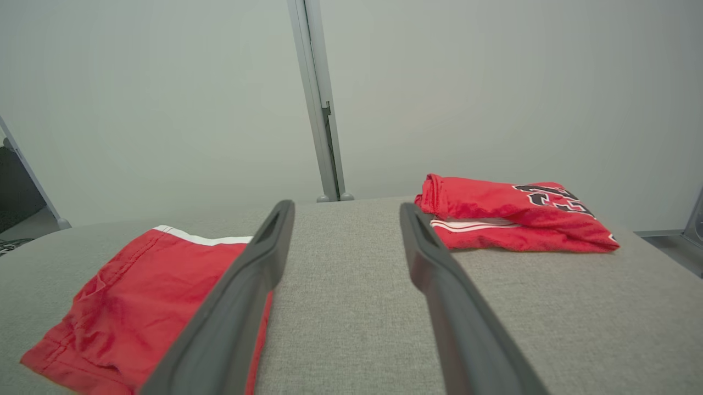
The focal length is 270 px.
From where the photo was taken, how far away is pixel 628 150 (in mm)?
648

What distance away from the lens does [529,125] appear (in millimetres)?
650

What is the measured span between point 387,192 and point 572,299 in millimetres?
552

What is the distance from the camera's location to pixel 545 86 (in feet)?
1.999

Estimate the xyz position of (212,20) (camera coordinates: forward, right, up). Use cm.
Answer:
(61.4, -32.1, 40.3)

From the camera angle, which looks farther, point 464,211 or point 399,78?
point 399,78

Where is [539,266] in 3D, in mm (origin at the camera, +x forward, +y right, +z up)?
(274, 195, -75)

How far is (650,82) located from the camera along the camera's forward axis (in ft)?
1.897

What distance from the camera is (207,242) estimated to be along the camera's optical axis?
29.9 cm

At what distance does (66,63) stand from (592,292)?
117.5 centimetres

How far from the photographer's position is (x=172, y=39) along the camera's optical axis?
0.639m

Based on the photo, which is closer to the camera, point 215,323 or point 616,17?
point 215,323

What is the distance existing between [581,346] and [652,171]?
78.4 centimetres

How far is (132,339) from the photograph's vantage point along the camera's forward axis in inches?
7.86

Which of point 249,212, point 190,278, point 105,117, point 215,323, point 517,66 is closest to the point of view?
point 215,323

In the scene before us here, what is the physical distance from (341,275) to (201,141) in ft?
2.145

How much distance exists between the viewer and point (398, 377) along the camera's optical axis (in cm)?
19.3
